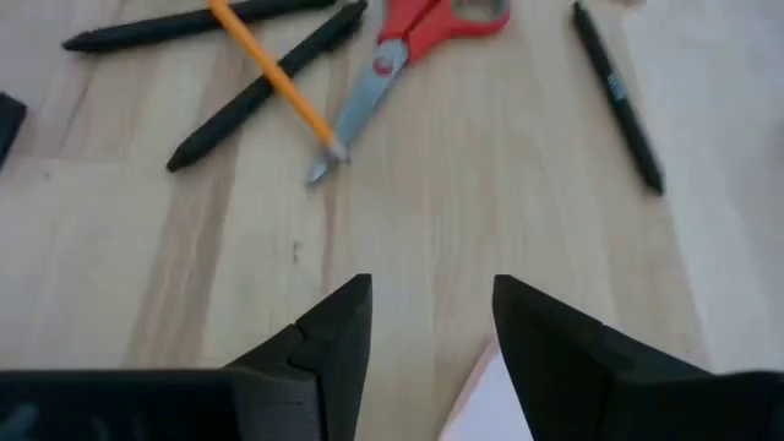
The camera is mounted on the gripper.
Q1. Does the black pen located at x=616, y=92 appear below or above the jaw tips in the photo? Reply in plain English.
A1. The black pen located at x=616, y=92 appears above the jaw tips in the photo.

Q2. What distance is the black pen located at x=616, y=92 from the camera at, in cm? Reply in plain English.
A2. Close to 23.9 cm.

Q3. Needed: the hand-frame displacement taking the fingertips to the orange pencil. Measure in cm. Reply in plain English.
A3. 8.9 cm to the left, 7.9 cm up and 11.8 cm forward in the hand's frame.

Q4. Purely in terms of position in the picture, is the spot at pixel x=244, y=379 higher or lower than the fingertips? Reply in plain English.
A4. In the picture, the spot at pixel x=244, y=379 appears lower than the fingertips.

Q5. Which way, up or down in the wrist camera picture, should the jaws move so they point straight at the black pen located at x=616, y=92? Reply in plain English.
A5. Camera frame says up.

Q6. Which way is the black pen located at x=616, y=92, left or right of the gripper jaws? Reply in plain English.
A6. It's right for the black pen located at x=616, y=92.

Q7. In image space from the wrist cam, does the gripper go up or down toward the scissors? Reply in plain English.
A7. Up, as the camera sees it.

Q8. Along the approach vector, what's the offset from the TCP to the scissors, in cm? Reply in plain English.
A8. Estimated 15.8 cm.

